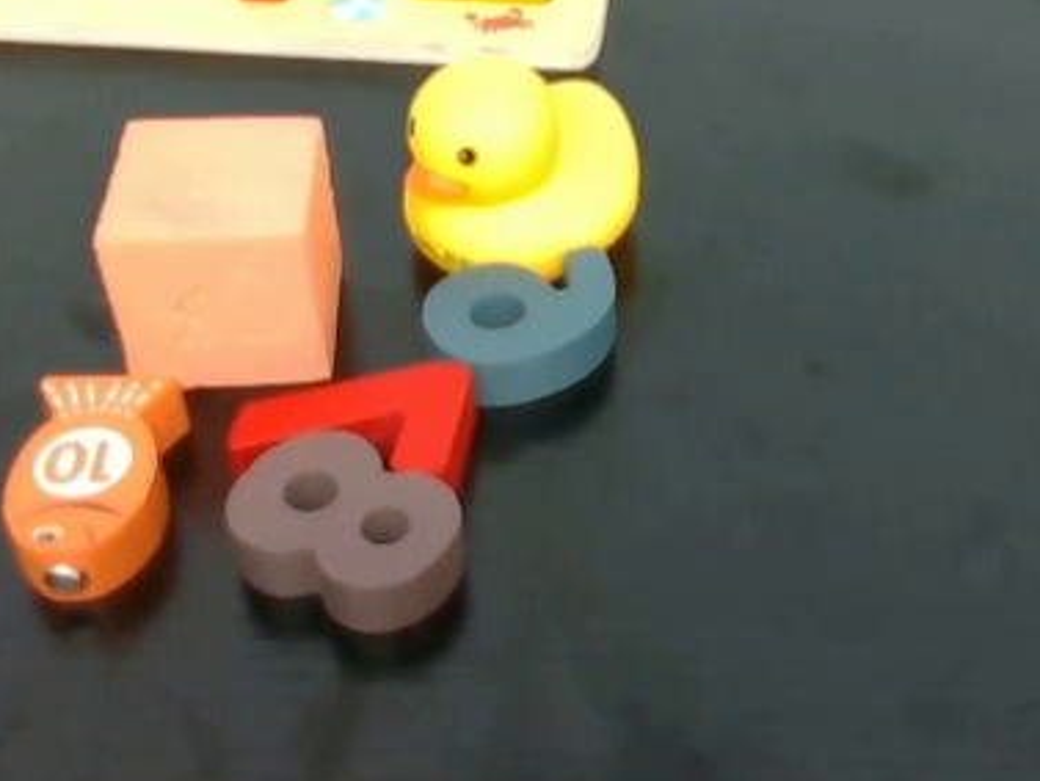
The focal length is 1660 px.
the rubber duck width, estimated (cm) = 5
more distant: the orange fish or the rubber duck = rubber duck
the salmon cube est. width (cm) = 4
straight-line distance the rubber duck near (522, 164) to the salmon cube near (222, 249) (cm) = 6
